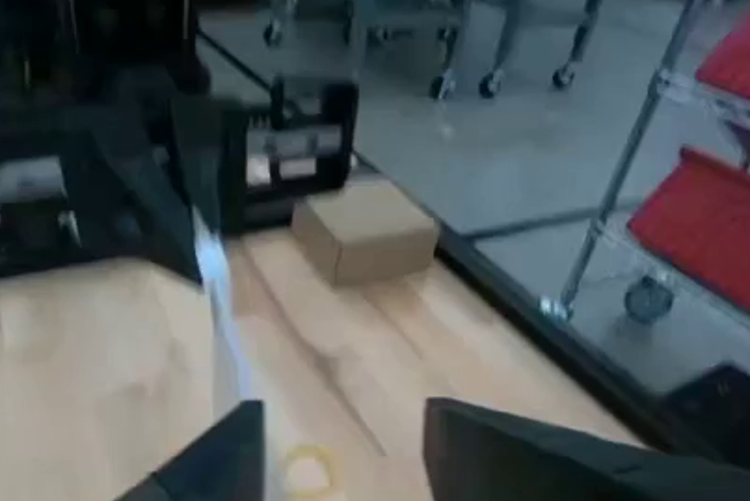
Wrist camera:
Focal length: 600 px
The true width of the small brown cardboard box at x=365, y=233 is 132 mm.
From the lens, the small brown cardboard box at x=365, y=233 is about 546 mm away.
